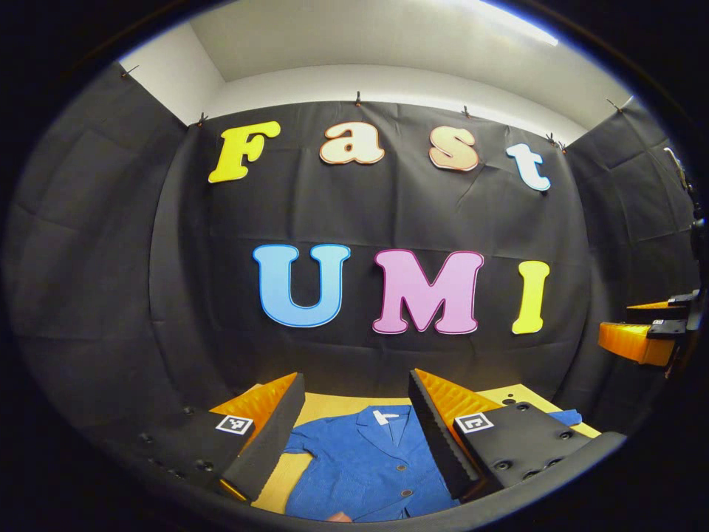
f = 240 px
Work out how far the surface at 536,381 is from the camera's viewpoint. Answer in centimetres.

67.9 centimetres.

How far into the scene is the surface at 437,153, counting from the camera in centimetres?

70.4 centimetres.

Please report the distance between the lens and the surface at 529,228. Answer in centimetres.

67.1 centimetres.

